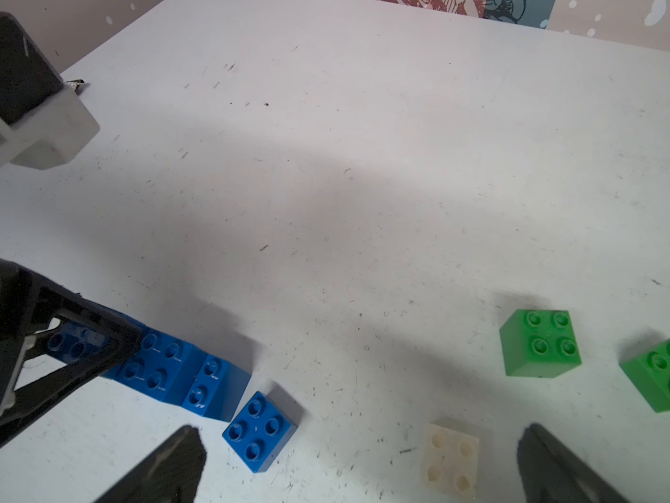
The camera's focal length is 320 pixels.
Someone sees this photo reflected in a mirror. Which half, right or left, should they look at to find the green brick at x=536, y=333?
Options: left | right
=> left
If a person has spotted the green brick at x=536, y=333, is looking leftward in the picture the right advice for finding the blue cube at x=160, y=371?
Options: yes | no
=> yes
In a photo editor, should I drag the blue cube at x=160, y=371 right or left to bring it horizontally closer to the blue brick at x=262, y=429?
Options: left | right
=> right
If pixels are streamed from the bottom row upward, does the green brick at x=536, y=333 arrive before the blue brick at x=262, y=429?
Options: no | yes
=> no
